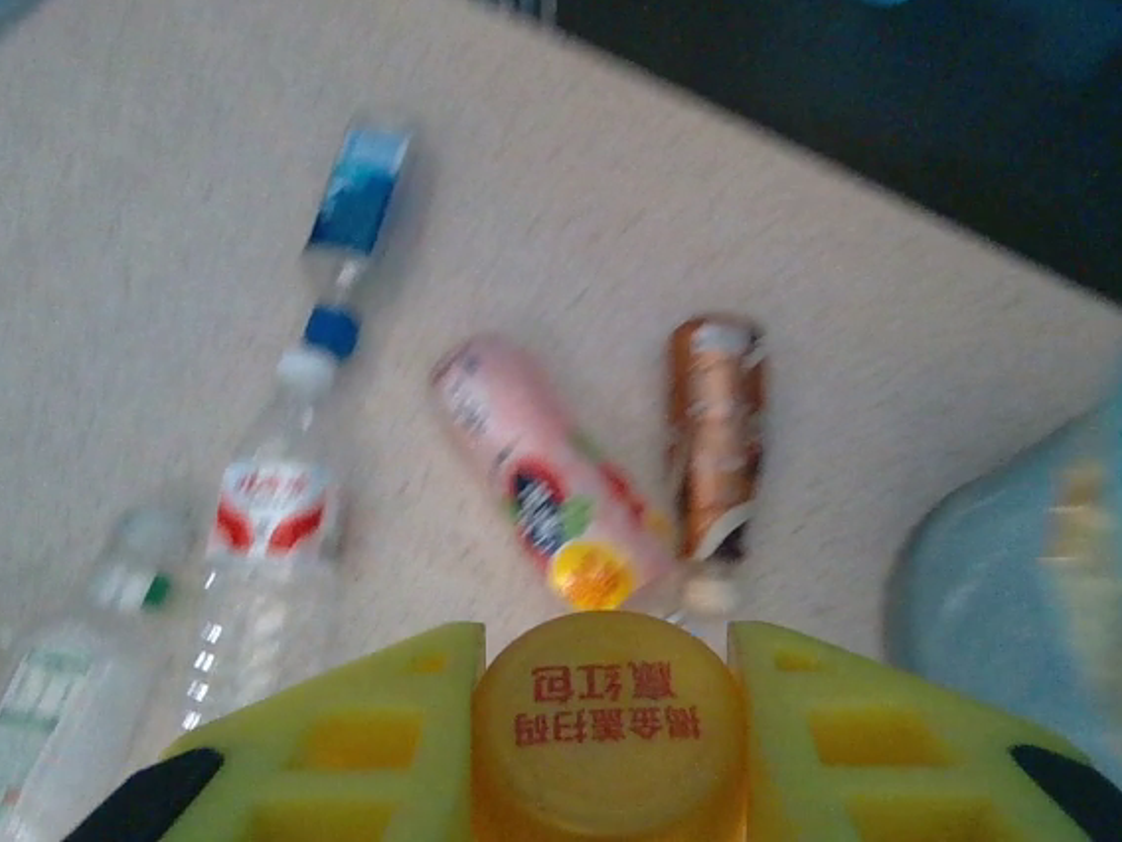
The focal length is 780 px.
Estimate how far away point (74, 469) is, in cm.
46.1
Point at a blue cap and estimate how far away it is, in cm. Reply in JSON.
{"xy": [330, 329], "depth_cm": 45.4}
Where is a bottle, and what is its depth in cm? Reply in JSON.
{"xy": [50, 732], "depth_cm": 35.5}
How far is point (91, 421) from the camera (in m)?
0.472
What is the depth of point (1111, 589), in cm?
20.9
